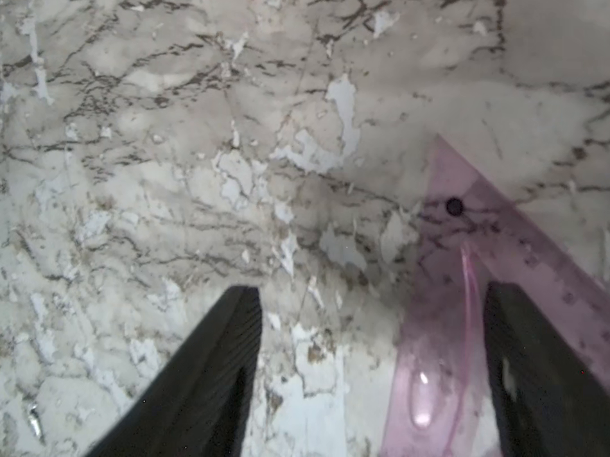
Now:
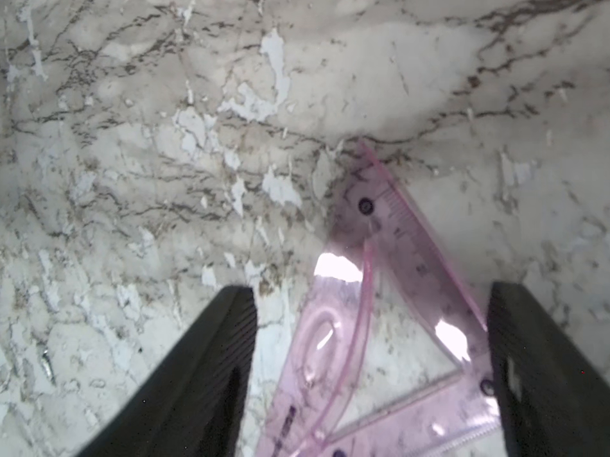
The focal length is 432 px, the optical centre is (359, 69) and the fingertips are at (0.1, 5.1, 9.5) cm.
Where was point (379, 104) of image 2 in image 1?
[465, 167]
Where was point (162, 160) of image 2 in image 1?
[196, 205]
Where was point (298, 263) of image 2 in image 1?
[357, 330]
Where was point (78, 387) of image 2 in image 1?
[73, 448]
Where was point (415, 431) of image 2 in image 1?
out of view
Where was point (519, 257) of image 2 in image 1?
out of view
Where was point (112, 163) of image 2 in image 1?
[131, 204]
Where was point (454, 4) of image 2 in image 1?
[562, 69]
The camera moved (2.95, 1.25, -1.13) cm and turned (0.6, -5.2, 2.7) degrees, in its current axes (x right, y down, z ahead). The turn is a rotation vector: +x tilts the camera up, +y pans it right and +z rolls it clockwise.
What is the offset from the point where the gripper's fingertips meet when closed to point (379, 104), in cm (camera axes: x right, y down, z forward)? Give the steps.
In image 1: (465, 167)
Lens distortion: small
Without the rotation = (465, 167) rotated by (-0.6, 5.2, -2.7) degrees = (513, 168)
Shift in x = 513 - 379 = 134 px
Pixels from centre = 513 - 359 = 154 px
Depth = (focal length * move right - pixels from centre * move ahead) / shift = (432 * 2.95 - 154 * (-1.13)) / 134 = (1274.4 - (-174.02)) / 134 = 1448.42 / 134 = 10.8 cm
Right of the camera = (x - centre x) * depth / focal length = (379 - 359) * 10.8 / 432 = 0.5 cm
Down from the camera = (y - centre y) * depth / focal length = (104 - 69) * 10.8 / 432 = 0.9 cm
From the fingertips = (right, down, depth) - fingertips = (0.5, 0.9, 10.8) - (0.1, 5.1, 9.5) = (0.4, -4.2, 1.3) cm
Is that point where the fingertips would close? no
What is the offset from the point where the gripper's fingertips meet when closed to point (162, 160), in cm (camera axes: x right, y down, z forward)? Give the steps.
In image 1: (196, 205)
Lens distortion: small
Without the rotation = (196, 205) rotated by (-0.6, 5.2, -2.7) degrees = (245, 212)
Shift in x = 245 - 162 = 83 px
Pixels from centre = 245 - 359 = -114 px
Depth = (focal length * move right - pixels from centre * move ahead) / shift = (432 * 2.95 - (-114) * (-1.13)) / 83 = (1274.4 - 128.82) / 83 = 1145.58 / 83 = 13.8 cm
Right of the camera: about -6.3 cm
Down from the camera: about 2.7 cm
From the fingertips = (right, down, depth) - fingertips = (-6.3, 2.7, 13.8) - (0.1, 5.1, 9.5) = (-6.4, -2.4, 4.3) cm
Is that point where the fingertips would close? no
